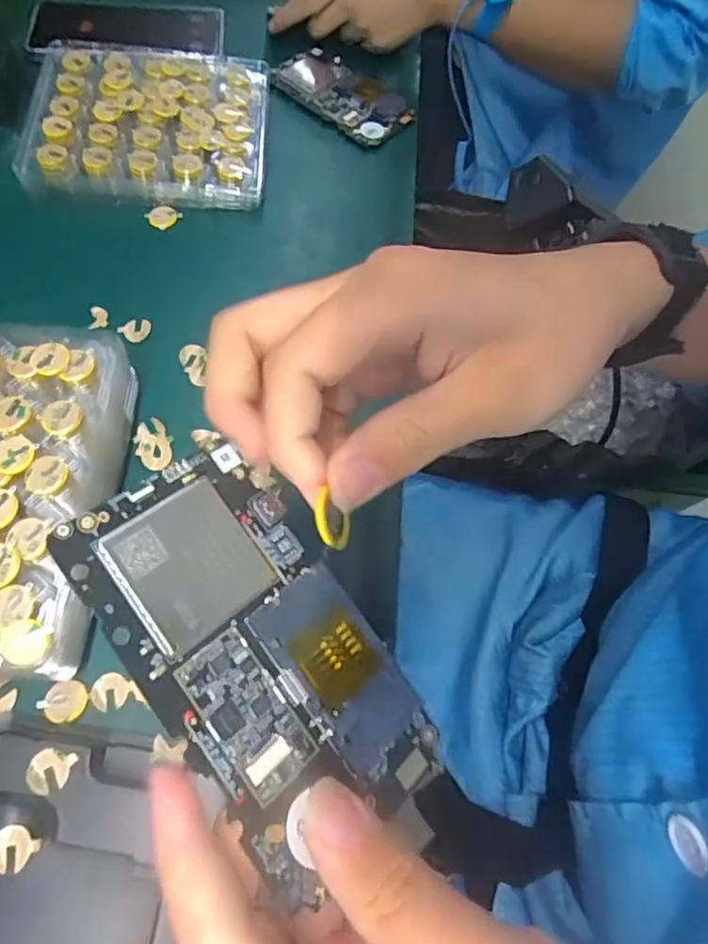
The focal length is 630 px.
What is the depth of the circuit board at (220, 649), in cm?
19.2
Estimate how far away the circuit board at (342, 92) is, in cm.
53.0
